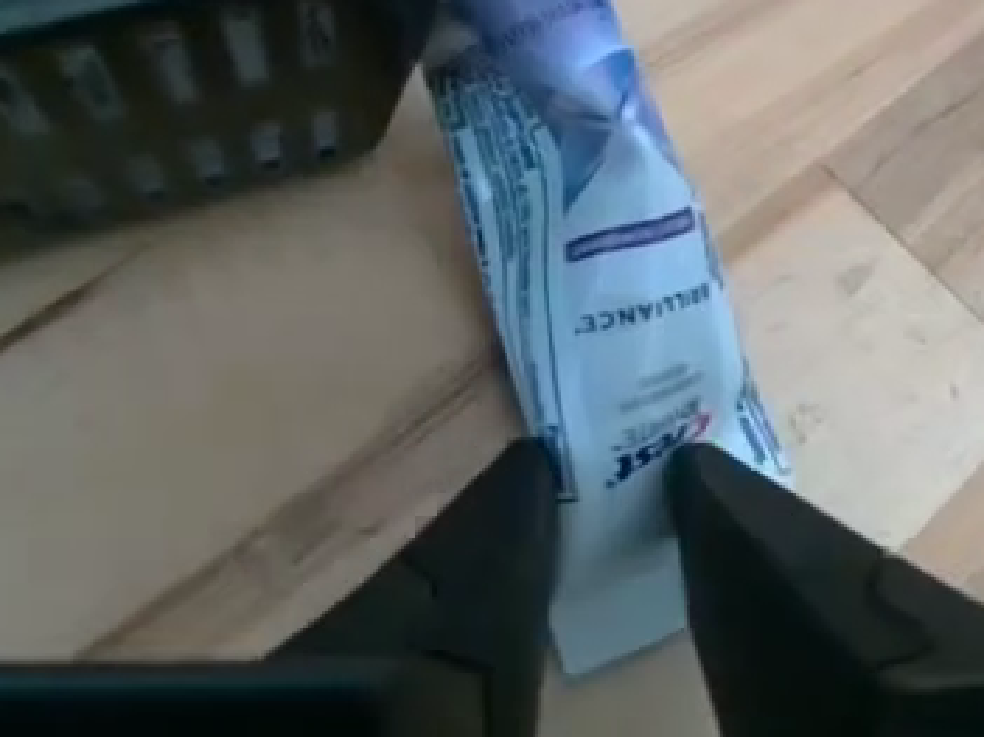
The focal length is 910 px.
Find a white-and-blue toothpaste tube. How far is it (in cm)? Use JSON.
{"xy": [584, 267], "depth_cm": 10.0}
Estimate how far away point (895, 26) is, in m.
0.139
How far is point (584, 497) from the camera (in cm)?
9.8
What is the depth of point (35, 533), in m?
0.096
